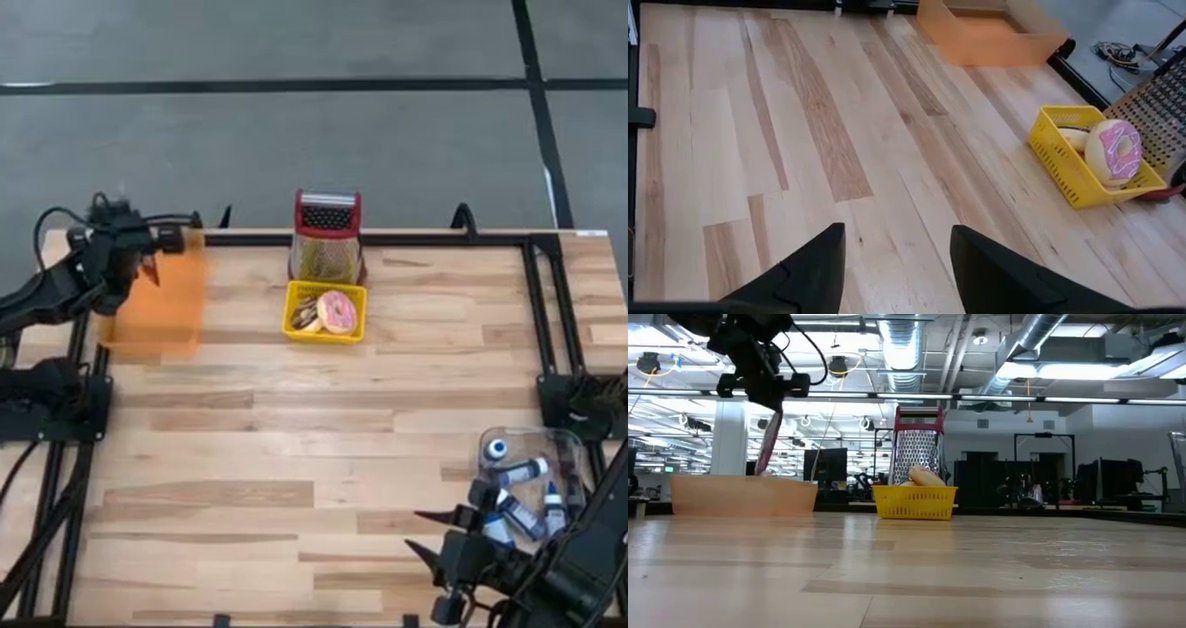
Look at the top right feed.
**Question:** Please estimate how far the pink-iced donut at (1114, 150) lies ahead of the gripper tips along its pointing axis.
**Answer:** 282 millimeters

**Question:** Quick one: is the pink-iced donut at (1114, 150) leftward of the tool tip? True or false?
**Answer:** false

